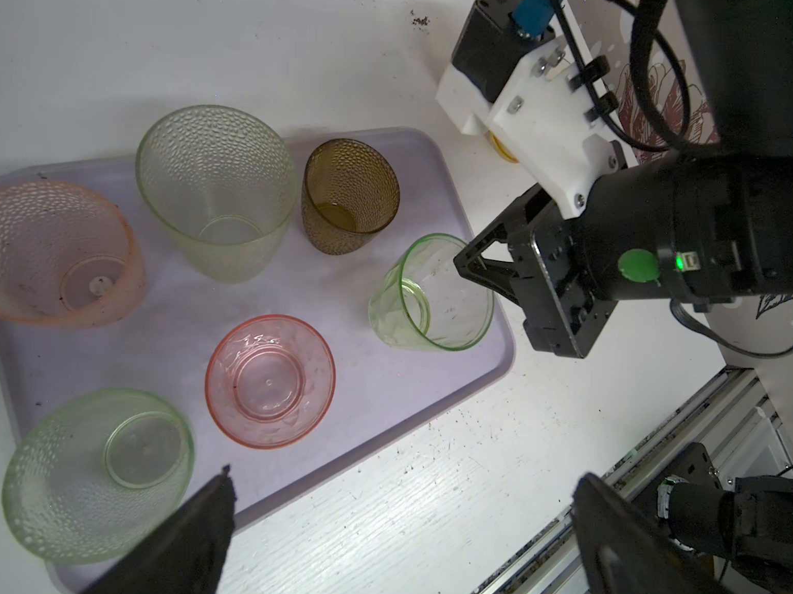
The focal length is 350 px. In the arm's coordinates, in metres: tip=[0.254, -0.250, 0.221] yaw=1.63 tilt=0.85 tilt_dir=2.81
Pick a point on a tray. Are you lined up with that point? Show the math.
Tray: at (370, 376)
Where the gripper would land if it went straight down: (294, 438)
Error right in the picture ≈ 0.062 m
Error up in the picture ≈ 0.046 m
Picture right, in the arm's axes = (cos(yaw), sin(yaw)) = (cos(1.63), sin(1.63)) = (-0.059, 0.998)
Picture up, in the arm's axes = (-sin(yaw), cos(yaw)) = (-0.998, -0.059)
Move = error right * picture right + error up * picture up = 0.062 * (-0.059, 0.998) + 0.046 * (-0.998, -0.059) = (-0.050, 0.059) m
Goal = tip + move = (0.254, -0.250) + (-0.050, 0.059) = (0.204, -0.191) m
Length of the move = sqrt((-0.050)^2 + 0.059^2) = 0.077 m
Lined up (within 0.02 m)? 0.077 >= 0.02, so no
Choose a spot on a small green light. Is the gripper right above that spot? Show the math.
Small green light: at (679, 262)
Where the gripper would land if it went straight down: (294, 438)
Error right in the picture ≈ 0.103 m
Error up in the picture ≈ 0.068 m
Picture right, in the arm's axes = (cos(yaw), sin(yaw)) = (cos(1.63), sin(1.63)) = (-0.059, 0.998)
Picture up, in the arm's axes = (-sin(yaw), cos(yaw)) = (-0.998, -0.059)
Move = error right * picture right + error up * picture up = 0.103 * (-0.059, 0.998) + 0.068 * (-0.998, -0.059) = (-0.074, 0.099) m
Goal = tip + move = (0.254, -0.250) + (-0.074, 0.099) = (0.180, -0.151) m
Length of the move = sqrt((-0.074)^2 + 0.099^2) = 0.124 m
Lined up (within 0.02 m)? 0.124 >= 0.02, so no
